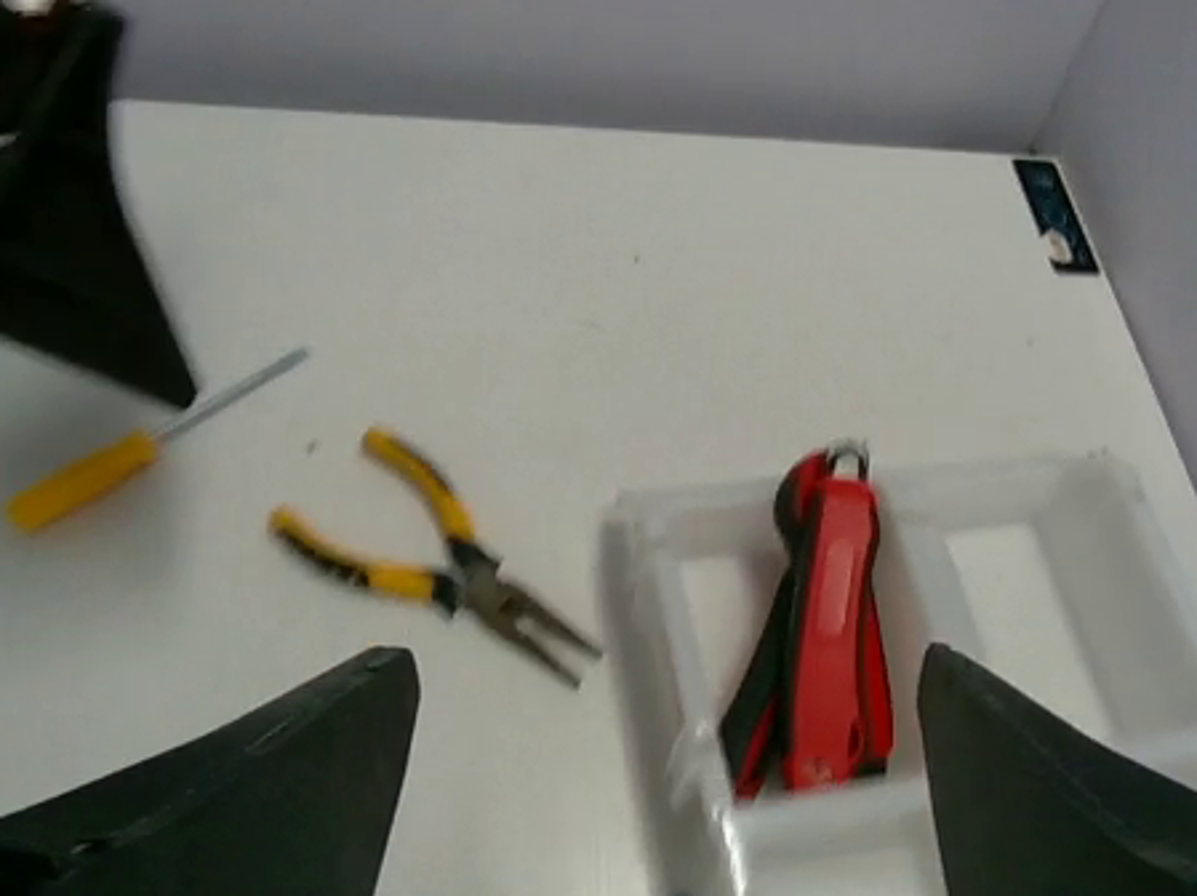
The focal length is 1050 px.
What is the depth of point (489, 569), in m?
0.493
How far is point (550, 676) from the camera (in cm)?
48.1
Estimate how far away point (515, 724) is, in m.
0.467
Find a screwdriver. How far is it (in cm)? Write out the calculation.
Location: (97, 476)
Edges: (12, 519), (294, 367)
Span in pixels = √((294 - 12)² + (519 - 367)²) = 320 px
Physical span ≈ 14.7 cm
Depth = focal length × physical span / span in pixels = 1050 × 14.7 / 320 = 48.2 cm
